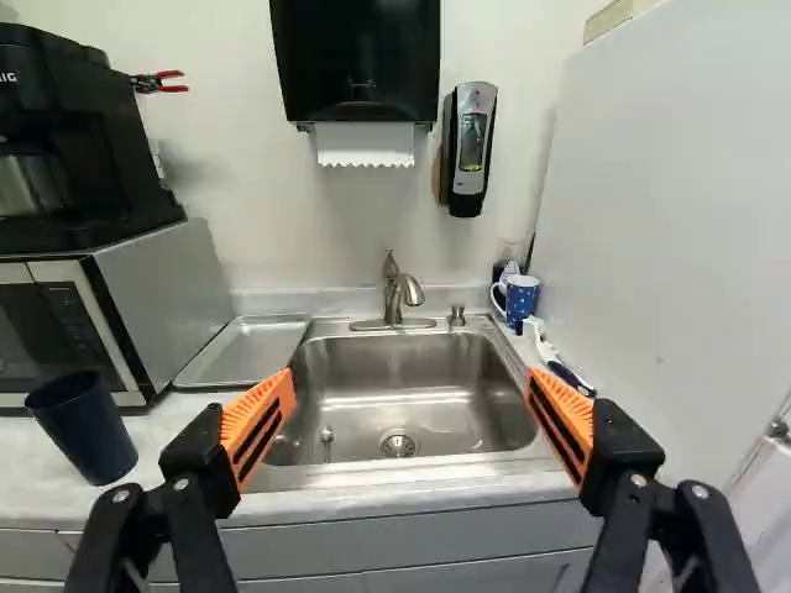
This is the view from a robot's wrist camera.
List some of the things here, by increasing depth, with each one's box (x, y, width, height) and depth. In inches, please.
dark blue cup: [25, 371, 113, 115], 15.4 in
black paper towel dispenser: [269, 0, 171, 125], 20.3 in
silver microwave: [0, 219, 234, 189], 21.1 in
red-handled pliers: [130, 69, 59, 25], 23.2 in
soap dispenser: [439, 82, 59, 135], 26.6 in
silver faucet: [350, 250, 86, 81], 28.6 in
metal tray: [173, 315, 136, 74], 30.8 in
blue mug: [491, 274, 49, 56], 31.7 in
stainless steel sink: [246, 315, 315, 177], 34.7 in

